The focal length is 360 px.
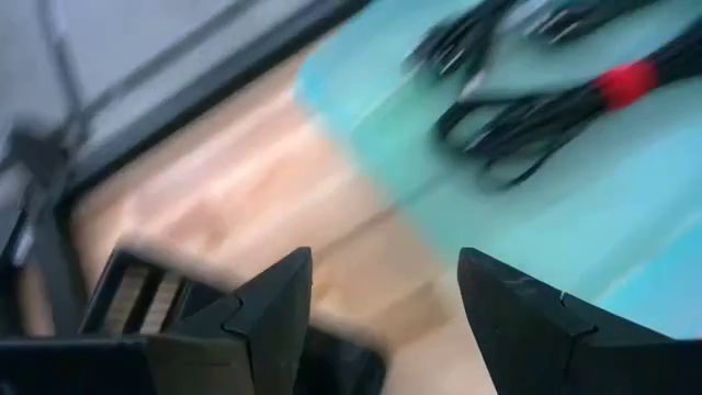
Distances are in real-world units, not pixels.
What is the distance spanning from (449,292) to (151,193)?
0.732 ft

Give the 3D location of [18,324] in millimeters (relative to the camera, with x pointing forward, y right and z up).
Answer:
(253, -242, -88)

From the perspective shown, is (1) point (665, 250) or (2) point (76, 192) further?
(2) point (76, 192)

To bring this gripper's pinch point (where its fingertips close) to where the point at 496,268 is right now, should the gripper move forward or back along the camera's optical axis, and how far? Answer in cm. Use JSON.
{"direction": "back", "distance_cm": 2.1}

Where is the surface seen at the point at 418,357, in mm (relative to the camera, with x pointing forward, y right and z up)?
(201, 37, -89)

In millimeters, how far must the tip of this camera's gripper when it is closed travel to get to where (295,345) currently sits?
37

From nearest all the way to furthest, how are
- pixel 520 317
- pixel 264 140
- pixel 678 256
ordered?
pixel 520 317, pixel 678 256, pixel 264 140

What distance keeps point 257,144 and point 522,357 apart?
0.741 ft

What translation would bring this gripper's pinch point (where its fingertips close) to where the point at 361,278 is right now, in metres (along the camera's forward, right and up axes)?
(0.109, -0.006, -0.028)

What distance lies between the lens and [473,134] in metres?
0.218

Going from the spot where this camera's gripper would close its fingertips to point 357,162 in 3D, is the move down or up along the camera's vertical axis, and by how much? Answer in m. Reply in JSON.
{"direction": "up", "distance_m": 0.045}

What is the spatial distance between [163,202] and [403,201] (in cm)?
17.5

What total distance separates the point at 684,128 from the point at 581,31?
0.271 ft

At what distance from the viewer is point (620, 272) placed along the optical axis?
19.2 cm

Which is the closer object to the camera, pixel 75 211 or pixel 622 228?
pixel 622 228

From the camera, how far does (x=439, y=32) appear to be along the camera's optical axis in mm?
229

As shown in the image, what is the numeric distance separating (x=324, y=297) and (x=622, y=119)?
8.33 inches

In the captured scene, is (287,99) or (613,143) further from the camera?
(287,99)

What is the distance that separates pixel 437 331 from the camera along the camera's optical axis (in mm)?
203

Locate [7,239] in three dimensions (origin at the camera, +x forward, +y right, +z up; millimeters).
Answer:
(258, -254, -28)

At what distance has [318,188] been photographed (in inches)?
9.46

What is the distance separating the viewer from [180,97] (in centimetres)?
28.5

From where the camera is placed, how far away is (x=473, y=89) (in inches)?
8.92

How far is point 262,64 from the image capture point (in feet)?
0.902

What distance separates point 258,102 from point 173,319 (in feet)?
0.530

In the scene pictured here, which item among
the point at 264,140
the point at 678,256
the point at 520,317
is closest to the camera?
the point at 520,317

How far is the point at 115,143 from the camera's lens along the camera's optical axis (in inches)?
10.98
